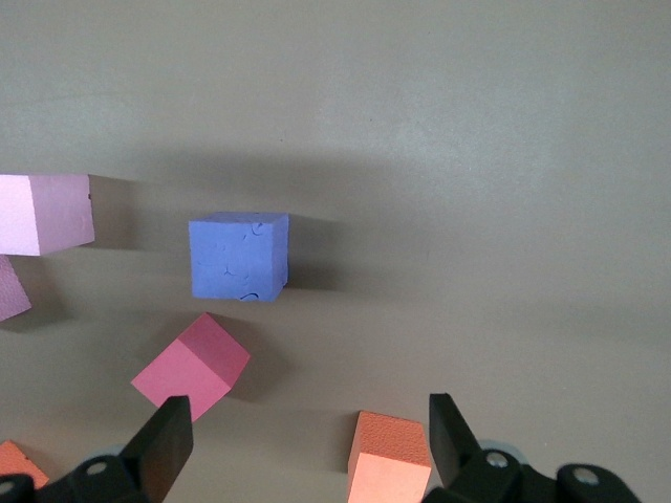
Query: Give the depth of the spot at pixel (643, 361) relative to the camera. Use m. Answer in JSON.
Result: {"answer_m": 0.356}
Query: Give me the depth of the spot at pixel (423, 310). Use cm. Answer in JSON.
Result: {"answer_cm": 35.8}
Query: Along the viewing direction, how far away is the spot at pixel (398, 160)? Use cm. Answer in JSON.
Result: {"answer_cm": 33.1}
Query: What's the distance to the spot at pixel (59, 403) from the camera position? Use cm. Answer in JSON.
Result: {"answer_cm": 40.3}
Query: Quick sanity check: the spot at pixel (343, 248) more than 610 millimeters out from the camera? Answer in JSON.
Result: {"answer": false}
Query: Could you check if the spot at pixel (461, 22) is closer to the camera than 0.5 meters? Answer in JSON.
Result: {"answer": true}
